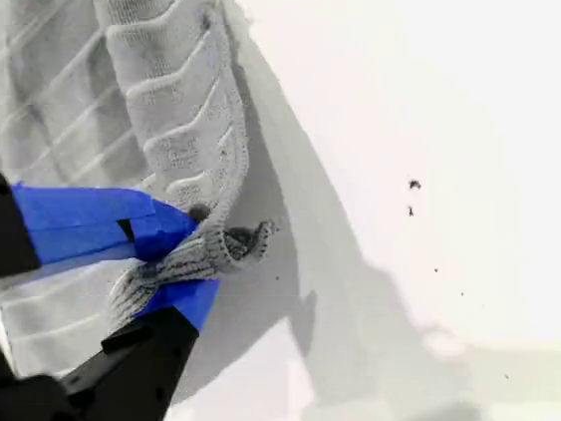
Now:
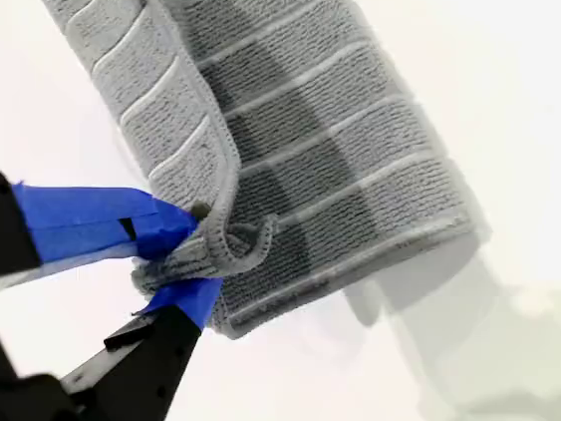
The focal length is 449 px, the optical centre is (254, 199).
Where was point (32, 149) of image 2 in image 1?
out of view
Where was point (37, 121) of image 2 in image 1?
out of view
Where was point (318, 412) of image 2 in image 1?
out of view
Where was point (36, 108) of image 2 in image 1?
out of view
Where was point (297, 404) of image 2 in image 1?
out of view
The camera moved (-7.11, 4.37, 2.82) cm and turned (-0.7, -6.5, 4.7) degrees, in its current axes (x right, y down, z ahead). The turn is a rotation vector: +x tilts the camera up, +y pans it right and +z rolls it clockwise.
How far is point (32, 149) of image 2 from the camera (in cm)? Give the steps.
Same point in image 1: out of view, so can't triangulate
Depth by eye ~ 41.7 cm
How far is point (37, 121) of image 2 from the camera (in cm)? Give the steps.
Same point in image 1: out of view, so can't triangulate
Depth by eye ~ 40.3 cm
